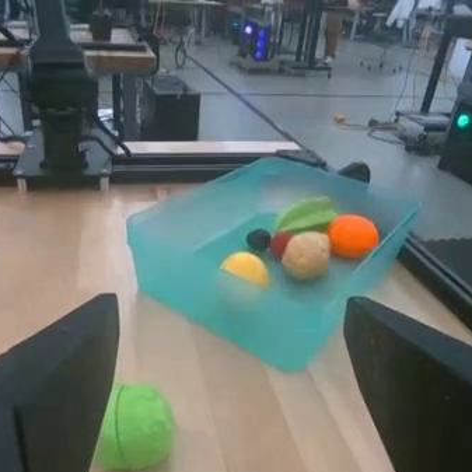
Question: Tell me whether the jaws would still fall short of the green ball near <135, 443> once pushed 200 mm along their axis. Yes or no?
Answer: No.

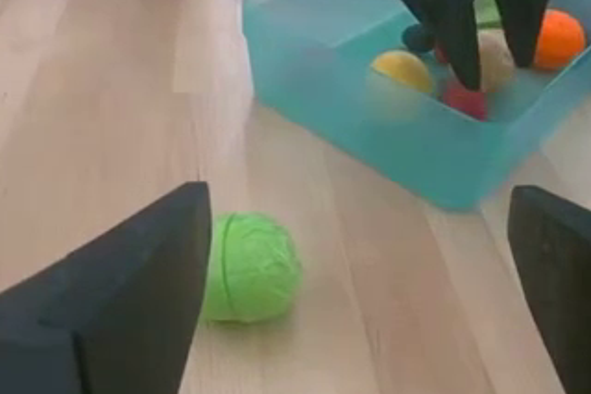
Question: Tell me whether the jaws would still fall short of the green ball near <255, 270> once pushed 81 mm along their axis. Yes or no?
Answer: Yes.

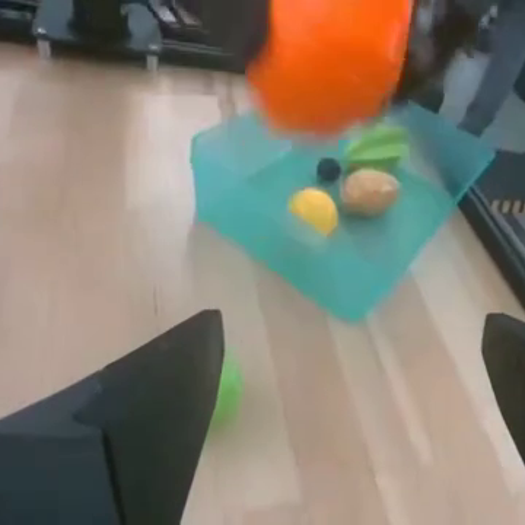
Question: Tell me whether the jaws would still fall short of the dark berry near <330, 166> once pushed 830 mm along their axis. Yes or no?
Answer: No.

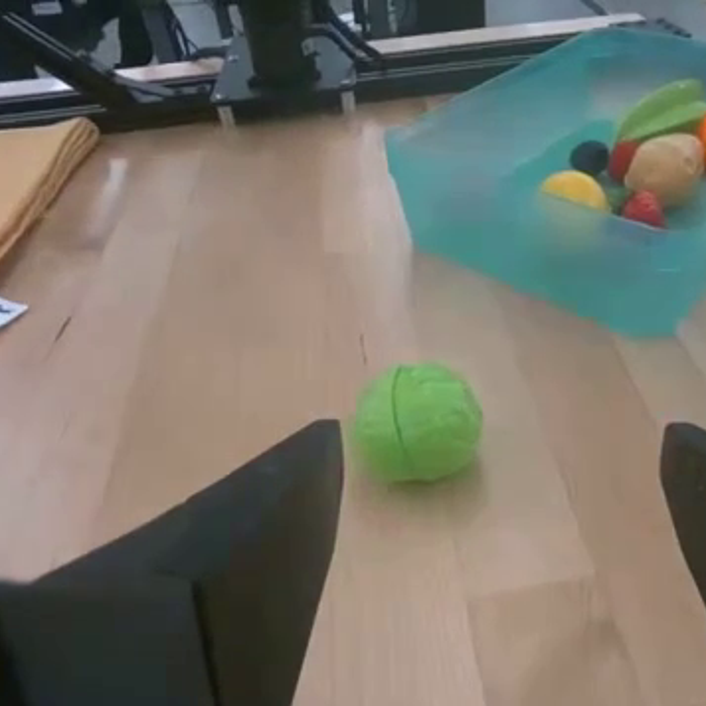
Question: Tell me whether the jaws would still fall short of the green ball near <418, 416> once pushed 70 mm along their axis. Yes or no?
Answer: Yes.

